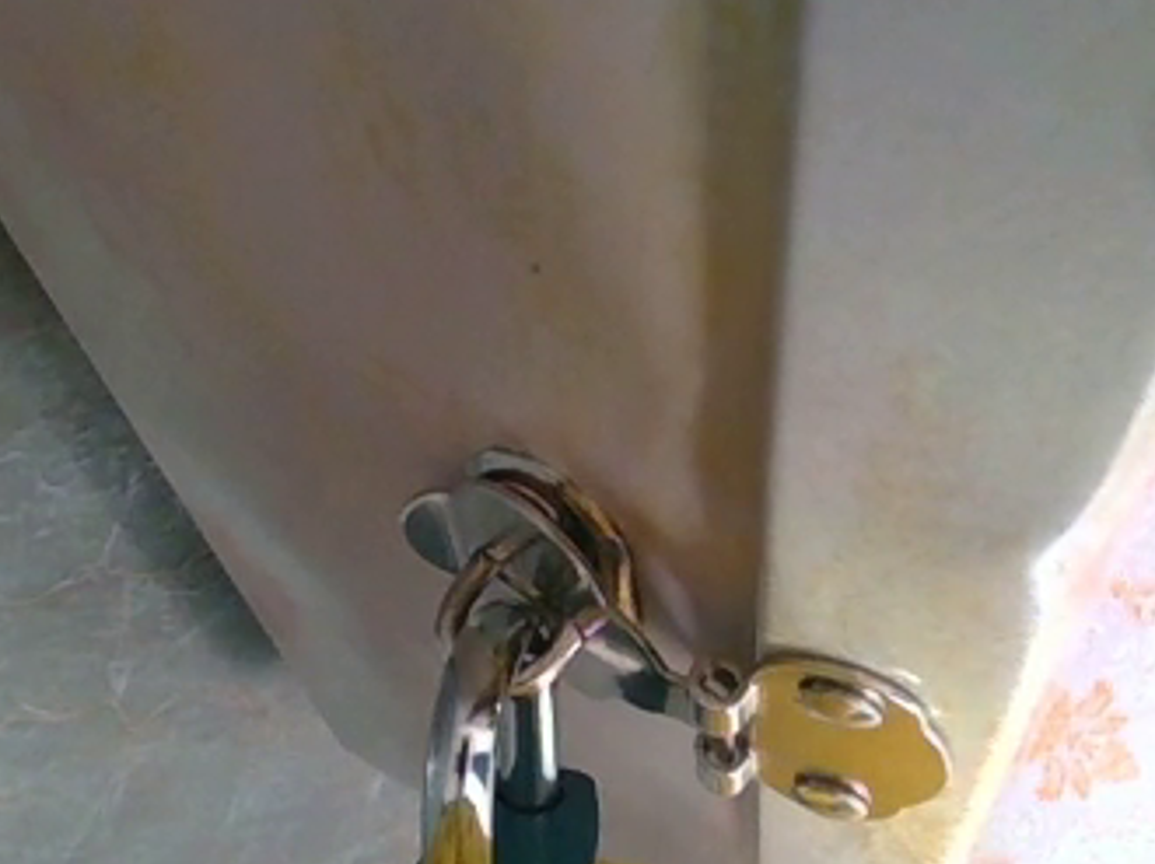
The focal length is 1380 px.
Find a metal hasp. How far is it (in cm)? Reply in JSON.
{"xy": [838, 732], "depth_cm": 7.9}
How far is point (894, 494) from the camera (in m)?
0.062
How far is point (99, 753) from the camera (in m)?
0.178
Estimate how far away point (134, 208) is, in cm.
8.9
